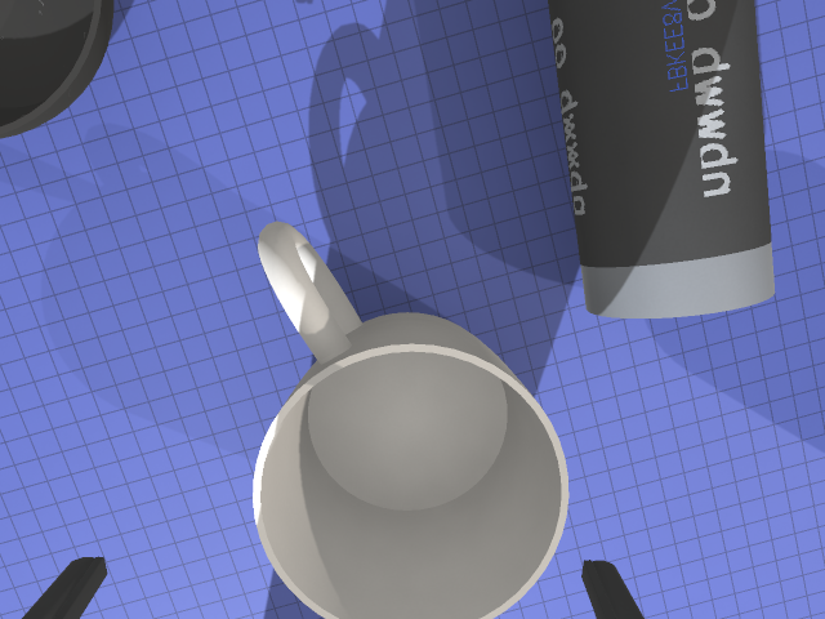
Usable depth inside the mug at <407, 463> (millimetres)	62 millimetres
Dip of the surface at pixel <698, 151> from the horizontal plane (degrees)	6 degrees
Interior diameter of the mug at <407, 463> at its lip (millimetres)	76 millimetres
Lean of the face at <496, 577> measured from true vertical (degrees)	0 degrees
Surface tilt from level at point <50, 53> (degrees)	0 degrees
